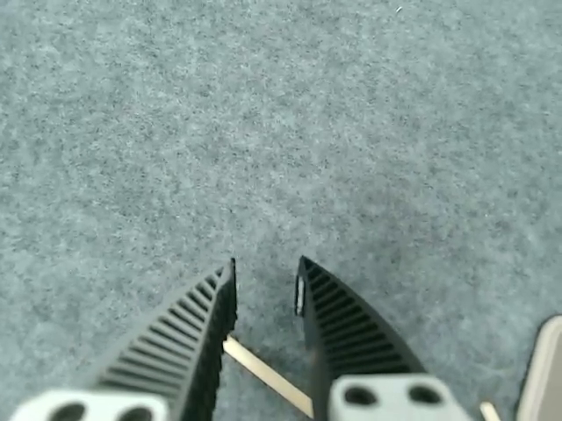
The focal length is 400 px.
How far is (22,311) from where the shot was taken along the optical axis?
5.95 inches

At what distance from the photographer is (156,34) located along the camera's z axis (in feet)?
0.606

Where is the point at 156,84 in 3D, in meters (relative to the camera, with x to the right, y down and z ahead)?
(-0.055, -0.058, 0.179)

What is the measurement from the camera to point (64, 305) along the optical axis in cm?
15.3

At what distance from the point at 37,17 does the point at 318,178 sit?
0.148 metres

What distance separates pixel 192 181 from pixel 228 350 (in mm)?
71

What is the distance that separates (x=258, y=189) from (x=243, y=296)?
0.151 feet

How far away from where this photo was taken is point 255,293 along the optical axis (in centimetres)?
16.1

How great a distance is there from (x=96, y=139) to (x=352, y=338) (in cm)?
13.6

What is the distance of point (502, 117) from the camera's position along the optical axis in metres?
0.194

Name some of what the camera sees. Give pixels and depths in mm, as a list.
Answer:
- single chopstick (264,373): 151 mm

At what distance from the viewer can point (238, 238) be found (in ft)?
0.544

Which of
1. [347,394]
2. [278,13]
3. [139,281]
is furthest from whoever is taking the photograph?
[278,13]

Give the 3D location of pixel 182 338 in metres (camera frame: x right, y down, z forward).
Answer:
(-0.023, 0.029, 0.092)

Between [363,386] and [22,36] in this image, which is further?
[22,36]

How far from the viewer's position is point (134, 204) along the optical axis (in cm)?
16.5

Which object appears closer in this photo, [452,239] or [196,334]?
[196,334]

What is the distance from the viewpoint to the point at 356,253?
6.67 inches
